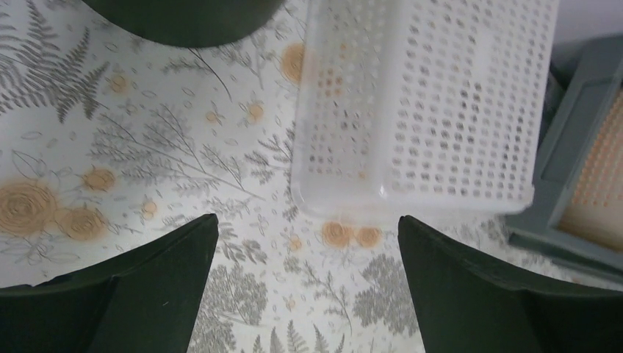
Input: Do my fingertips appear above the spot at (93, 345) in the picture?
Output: yes
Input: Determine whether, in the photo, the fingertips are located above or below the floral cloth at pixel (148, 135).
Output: below
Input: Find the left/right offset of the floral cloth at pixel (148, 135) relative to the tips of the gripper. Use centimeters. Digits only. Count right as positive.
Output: -14.1
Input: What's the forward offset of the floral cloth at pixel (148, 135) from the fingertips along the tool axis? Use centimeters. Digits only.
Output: 12.3
